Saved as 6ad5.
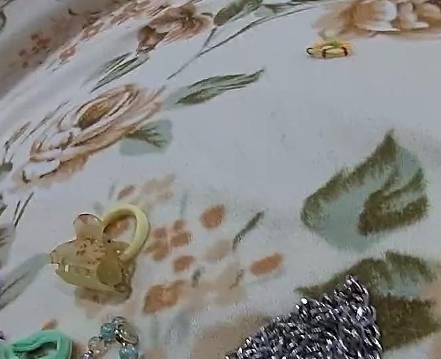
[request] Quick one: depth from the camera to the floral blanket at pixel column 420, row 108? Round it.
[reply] ~18 cm.
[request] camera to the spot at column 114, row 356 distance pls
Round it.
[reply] ~16 cm.
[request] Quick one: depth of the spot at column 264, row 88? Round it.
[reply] ~25 cm.
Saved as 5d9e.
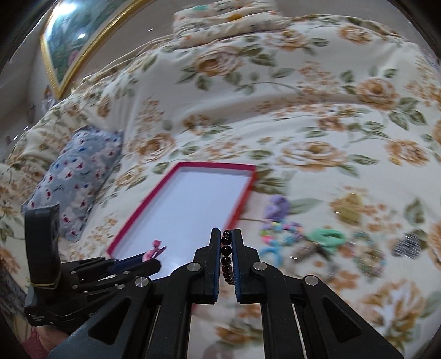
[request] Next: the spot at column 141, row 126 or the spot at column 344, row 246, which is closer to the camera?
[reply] The spot at column 344, row 246.
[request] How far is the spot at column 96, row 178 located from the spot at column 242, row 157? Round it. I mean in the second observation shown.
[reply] ~57 cm.
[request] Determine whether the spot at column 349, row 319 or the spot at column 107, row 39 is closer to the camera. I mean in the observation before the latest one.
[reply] The spot at column 349, row 319.
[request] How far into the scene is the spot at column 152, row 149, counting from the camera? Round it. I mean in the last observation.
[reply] ~58 cm.
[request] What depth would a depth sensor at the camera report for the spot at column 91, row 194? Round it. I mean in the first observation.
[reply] ~25 cm.
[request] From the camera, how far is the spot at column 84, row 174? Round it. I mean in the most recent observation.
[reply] ~48 cm.
